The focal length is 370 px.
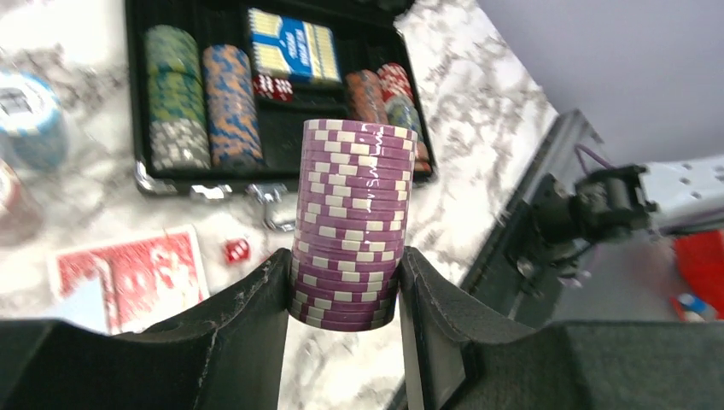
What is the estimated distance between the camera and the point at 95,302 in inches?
9.27

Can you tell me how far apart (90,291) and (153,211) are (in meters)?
0.077

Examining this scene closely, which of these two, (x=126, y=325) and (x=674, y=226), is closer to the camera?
(x=126, y=325)

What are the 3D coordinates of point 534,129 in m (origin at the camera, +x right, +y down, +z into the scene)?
(0.289, -0.137, 0.630)

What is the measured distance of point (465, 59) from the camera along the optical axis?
0.581 metres

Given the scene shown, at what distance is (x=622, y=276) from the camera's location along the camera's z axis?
637 mm

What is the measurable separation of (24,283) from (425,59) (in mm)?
497

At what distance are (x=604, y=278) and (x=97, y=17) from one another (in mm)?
742

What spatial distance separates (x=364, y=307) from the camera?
0.390 feet

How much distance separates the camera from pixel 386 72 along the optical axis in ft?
1.378

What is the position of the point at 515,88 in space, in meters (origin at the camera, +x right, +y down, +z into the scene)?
(0.259, -0.209, 0.636)

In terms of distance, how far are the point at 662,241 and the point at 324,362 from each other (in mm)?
782

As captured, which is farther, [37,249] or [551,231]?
[551,231]

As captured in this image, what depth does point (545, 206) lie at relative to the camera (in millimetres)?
531

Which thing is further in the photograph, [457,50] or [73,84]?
[457,50]

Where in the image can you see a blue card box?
(293, 47)

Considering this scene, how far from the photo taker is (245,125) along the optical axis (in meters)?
0.304

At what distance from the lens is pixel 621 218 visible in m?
0.423
